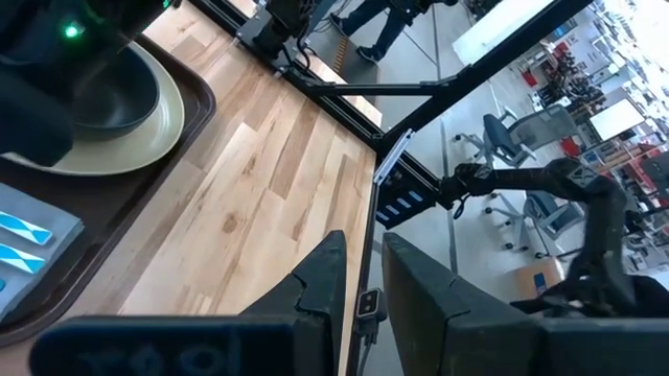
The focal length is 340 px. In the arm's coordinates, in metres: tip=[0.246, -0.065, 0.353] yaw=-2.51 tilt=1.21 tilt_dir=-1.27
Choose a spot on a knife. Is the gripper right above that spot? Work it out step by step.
Knife: pixel (31, 235)
Where the gripper would land: below the image
Error right in the image ~ -0.121 m
Error up in the image ~ 0.129 m
Image right, in the arm's axes = (cos(yaw), sin(yaw)) = (cos(-2.51), sin(-2.51)) = (-0.807, -0.590)
Image up, in the arm's axes = (-sin(yaw), cos(yaw)) = (0.590, -0.807)
Move = error right * image right + error up * image up = -0.121 * (-0.807, -0.590) + 0.129 * (0.590, -0.807) = (0.174, -0.033) m
Target = tip + move = (0.246, -0.065) + (0.174, -0.033) = (0.420, -0.098) m
Distance to move = sqrt(0.174**2 + (-0.033)**2) = 0.177 m
Lined up (within 0.02 m)? 0.177 >= 0.02, so no
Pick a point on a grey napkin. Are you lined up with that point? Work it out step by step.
Grey napkin: pixel (19, 205)
Where the gripper would land: below the image
Error right in the image ~ -0.144 m
Error up in the image ~ 0.155 m
Image right, in the arm's axes = (cos(yaw), sin(yaw)) = (cos(-2.51), sin(-2.51)) = (-0.807, -0.590)
Image up, in the arm's axes = (-sin(yaw), cos(yaw)) = (0.590, -0.807)
Move = error right * image right + error up * image up = -0.144 * (-0.807, -0.590) + 0.155 * (0.590, -0.807) = (0.208, -0.040) m
Target = tip + move = (0.246, -0.065) + (0.208, -0.040) = (0.454, -0.105) m
Distance to move = sqrt(0.208**2 + (-0.040)**2) = 0.212 m
Lined up (within 0.02 m)? 0.212 >= 0.02, so no
